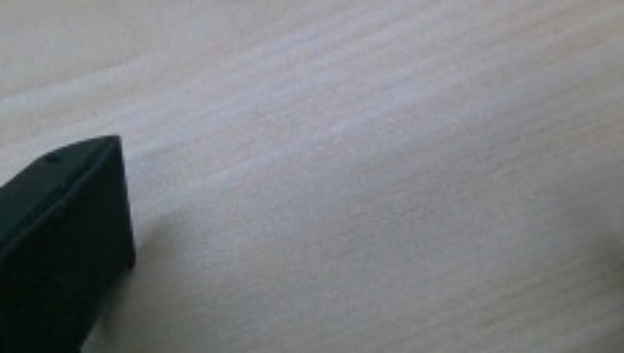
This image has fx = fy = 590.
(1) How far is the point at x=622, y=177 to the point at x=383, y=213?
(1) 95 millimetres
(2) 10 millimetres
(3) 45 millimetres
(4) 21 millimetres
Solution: (3) 45 millimetres
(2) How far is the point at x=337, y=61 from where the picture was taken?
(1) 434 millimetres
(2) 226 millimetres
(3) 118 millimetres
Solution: (3) 118 millimetres
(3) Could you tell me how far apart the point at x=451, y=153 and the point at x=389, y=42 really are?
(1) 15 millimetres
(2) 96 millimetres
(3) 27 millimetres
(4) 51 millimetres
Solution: (3) 27 millimetres
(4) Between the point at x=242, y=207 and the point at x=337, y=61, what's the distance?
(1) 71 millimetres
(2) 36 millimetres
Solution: (2) 36 millimetres
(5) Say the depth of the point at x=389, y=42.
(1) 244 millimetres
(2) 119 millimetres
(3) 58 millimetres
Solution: (2) 119 millimetres
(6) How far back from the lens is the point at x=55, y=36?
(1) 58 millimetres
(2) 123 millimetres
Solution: (2) 123 millimetres
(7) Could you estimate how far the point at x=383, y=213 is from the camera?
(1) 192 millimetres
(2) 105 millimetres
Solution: (2) 105 millimetres
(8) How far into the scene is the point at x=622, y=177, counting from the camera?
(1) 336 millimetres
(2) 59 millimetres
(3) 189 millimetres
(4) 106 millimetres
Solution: (4) 106 millimetres
